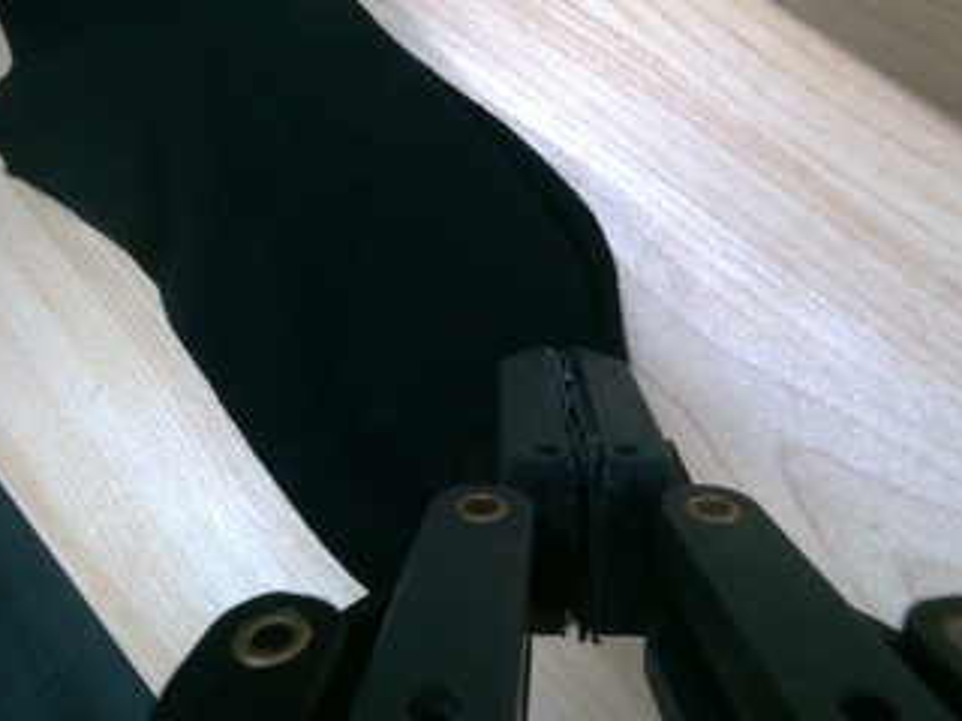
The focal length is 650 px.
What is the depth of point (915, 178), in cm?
12.2
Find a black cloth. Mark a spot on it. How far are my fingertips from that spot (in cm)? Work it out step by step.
Where the fingertips would meet: at (555, 410), depth ≈ 11.2 cm
Black cloth: at (365, 244), depth ≈ 13.3 cm
Forward = object depth - fingertip depth = 13.3 - 11.2 = 2.1 cm
Right of the fingertips ≈ -3.7 cm
Down from the fingertips ≈ -3.2 cm
Total distance = √(forward² + right² + down²) = √(2.1² + (-3.7)² + (-3.2)²) = 5.3 cm
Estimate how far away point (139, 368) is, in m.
0.155
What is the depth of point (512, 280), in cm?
12.4
